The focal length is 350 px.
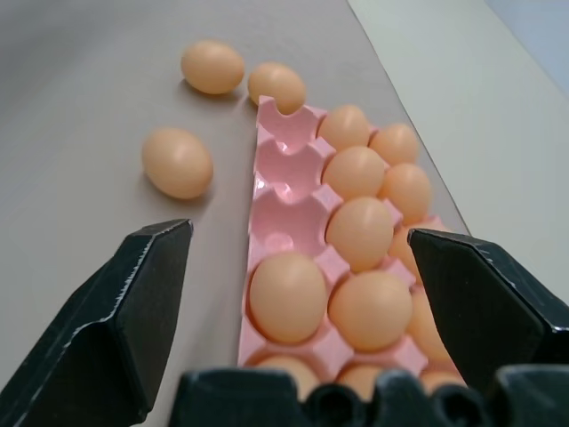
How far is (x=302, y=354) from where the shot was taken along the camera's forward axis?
0.168 meters

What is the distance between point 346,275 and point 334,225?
3.0cm

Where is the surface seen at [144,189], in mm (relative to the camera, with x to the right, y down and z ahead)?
(-86, -14, 221)

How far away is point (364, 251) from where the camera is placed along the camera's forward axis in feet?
0.649

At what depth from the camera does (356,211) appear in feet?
0.667

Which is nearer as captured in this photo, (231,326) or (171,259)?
(171,259)

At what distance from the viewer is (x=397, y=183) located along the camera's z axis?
23.6cm

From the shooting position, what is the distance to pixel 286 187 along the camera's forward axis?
0.832ft

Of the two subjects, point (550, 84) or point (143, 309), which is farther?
point (550, 84)

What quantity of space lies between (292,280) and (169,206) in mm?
98

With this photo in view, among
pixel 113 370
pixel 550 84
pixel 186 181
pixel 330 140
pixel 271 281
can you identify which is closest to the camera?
pixel 113 370

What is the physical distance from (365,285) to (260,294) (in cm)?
5.9

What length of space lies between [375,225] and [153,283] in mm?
151

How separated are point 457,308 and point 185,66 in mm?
272

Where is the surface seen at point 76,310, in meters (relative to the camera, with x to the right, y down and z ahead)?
(-0.034, 0.016, 0.058)

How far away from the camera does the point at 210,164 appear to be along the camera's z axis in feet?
0.725

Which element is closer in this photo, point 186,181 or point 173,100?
point 186,181

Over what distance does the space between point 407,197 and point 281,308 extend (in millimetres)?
121

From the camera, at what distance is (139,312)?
0.208 ft

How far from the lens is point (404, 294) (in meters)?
0.187

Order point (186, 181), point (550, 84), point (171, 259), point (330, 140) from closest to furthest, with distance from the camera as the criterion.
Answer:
point (171, 259) → point (186, 181) → point (330, 140) → point (550, 84)

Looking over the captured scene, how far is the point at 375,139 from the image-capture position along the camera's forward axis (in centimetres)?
28.4

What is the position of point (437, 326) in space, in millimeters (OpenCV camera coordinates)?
(39, 28, 86)
